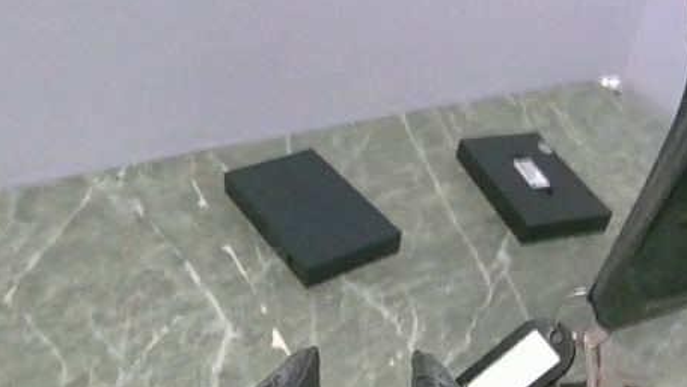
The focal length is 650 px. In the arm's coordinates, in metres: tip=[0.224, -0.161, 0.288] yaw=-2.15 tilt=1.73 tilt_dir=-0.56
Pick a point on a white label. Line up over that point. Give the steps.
White label: pixel (528, 359)
Going straight down, the gripper lands: below the picture
Offset right in the picture ≈ 0.054 m
Offset up in the picture ≈ 0.040 m
Picture right, in the arm's axes = (cos(yaw), sin(yaw)) = (cos(-2.15), sin(-2.15)) = (-0.547, -0.837)
Picture up, in the arm's axes = (-sin(yaw), cos(yaw)) = (0.837, -0.547)
Move = offset right · picture right + offset up · picture up = 0.054 · (-0.547, -0.837) + 0.040 · (0.837, -0.547) = (0.004, -0.067) m
Target = tip + move = (0.224, -0.161) + (0.004, -0.067) = (0.228, -0.228) m
Length of the move = √(0.004² + (-0.067)²) = 0.067 m
Lined up before the move (within 0.02 m)? 0.067 ≥ 0.02, so no
